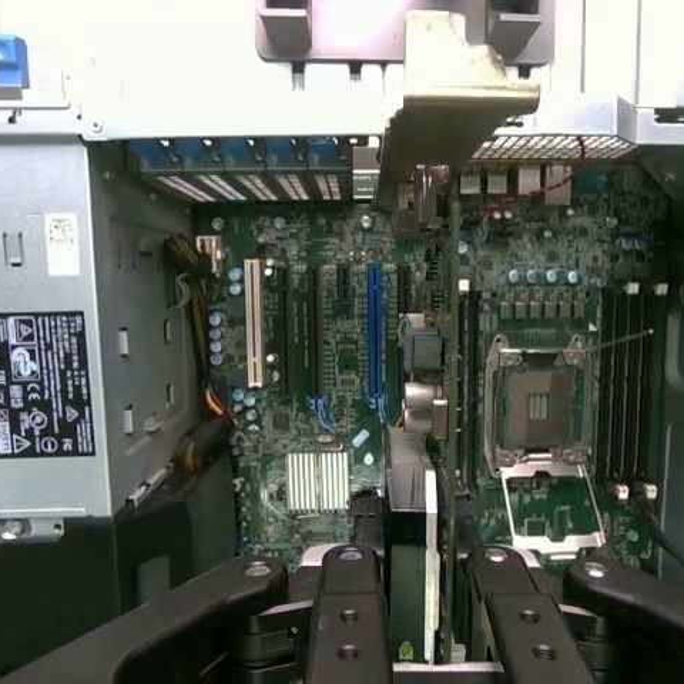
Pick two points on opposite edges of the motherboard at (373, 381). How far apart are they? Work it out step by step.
Actual span: about 31.4 cm
Edge pixels: (215, 391), (661, 365)
Apparent span = sqrt((661 - 215)^2 + (391 - 365)^2) = 447 px
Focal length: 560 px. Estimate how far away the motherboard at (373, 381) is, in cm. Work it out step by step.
Depth = focal length * actual span / apparent span = 560 * 31.4 / 447 = 39.3 cm
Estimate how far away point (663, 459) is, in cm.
40.2
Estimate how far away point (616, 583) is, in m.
0.097
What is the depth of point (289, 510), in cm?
40.1
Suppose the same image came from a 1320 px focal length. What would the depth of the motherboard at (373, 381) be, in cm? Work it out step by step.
Depth = focal length * actual span / apparent span = 1320 * 31.4 / 447 = 92.7 cm
